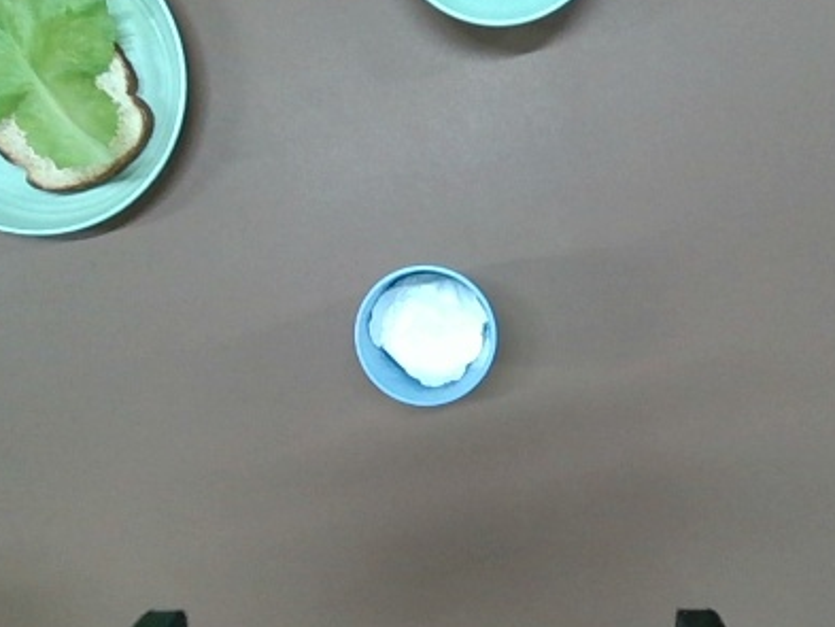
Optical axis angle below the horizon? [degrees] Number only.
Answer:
82
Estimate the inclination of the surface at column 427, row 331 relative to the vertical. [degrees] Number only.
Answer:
89
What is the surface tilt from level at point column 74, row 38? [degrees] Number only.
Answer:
28
